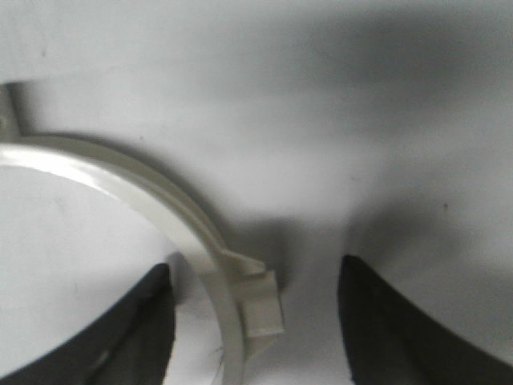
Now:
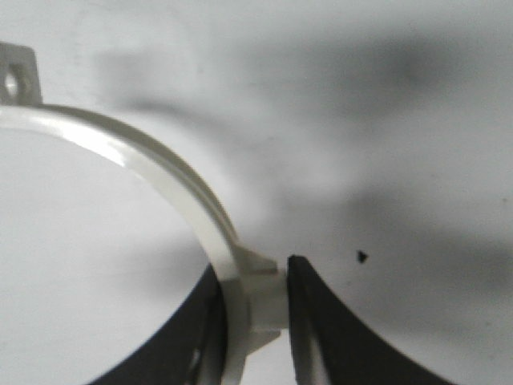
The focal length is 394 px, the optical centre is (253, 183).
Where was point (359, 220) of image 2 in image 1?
[257, 237]
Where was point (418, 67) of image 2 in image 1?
[313, 41]
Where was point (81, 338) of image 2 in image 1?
out of view
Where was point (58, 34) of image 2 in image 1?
out of view
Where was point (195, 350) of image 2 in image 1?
on the gripper
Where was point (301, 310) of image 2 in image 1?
on the gripper
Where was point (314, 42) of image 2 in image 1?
[176, 14]
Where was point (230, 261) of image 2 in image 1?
moved
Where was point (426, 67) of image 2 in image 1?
[322, 41]
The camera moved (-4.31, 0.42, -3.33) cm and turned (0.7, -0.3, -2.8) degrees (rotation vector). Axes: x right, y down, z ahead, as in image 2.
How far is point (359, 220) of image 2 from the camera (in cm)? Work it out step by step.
In image 1: (257, 237)
Lens distortion: small
Without the rotation = (257, 237) rotated by (-0.7, 0.3, 2.8) degrees = (256, 242)
Parallax in x = 256 - 359 = -103 px
Pixels from centre = 256 - 253 = 3 px
Depth = (focal length · move right - pixels from centre · move ahead) / parallax = (394 · (-4.31) - 3 · (-3.33)) / (-103) = (-1698.14 - (-9.99)) / (-103) = -1688.15 / (-103) = 16.4 cm
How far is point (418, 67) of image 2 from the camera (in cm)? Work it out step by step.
In image 1: (313, 41)
Lens distortion: small
Without the rotation = (313, 41) rotated by (-0.7, 0.3, 2.8) degrees = (322, 49)
Parallax in x = 322 - 418 = -96 px
Pixels from centre = 322 - 253 = 69 px
Depth = (focal length · move right - pixels from centre · move ahead) / parallax = (394 · (-4.31) - 69 · (-3.33)) / (-96) = (-1698.14 - (-229.77)) / (-96) = -1468.37 / (-96) = 15.3 cm
